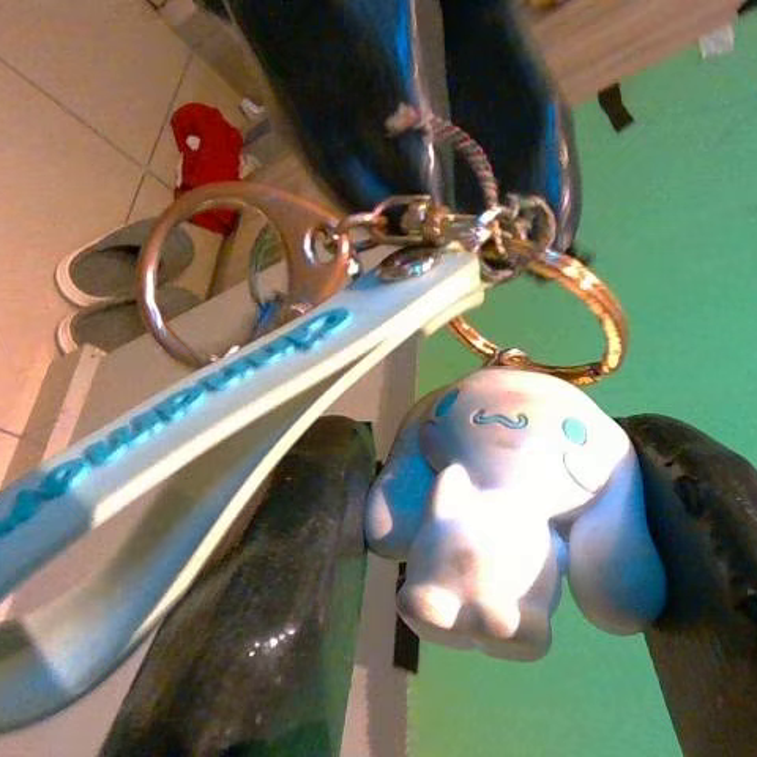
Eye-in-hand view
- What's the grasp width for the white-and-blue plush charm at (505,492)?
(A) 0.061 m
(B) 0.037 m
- B
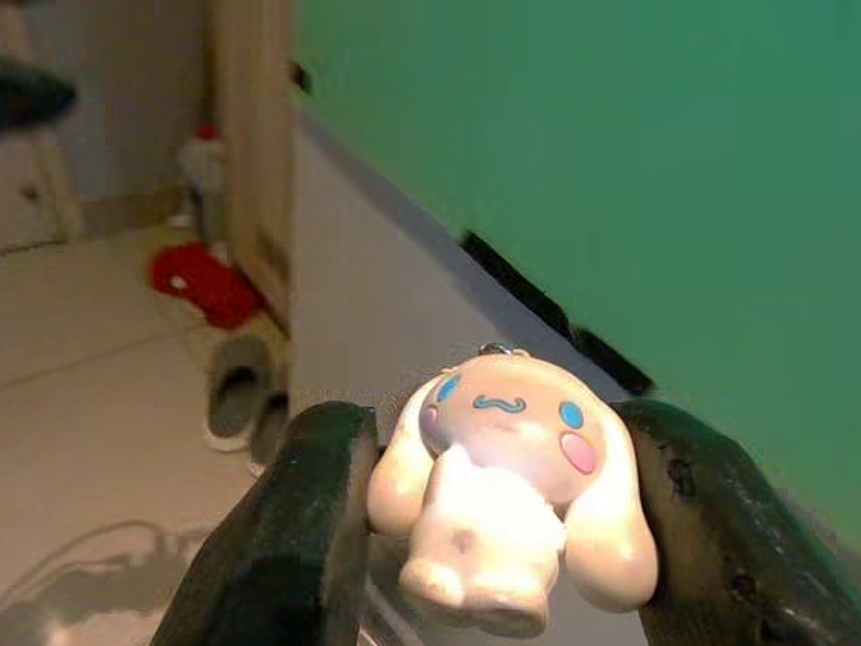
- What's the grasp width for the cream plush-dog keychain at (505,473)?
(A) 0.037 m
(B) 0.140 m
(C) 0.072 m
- A
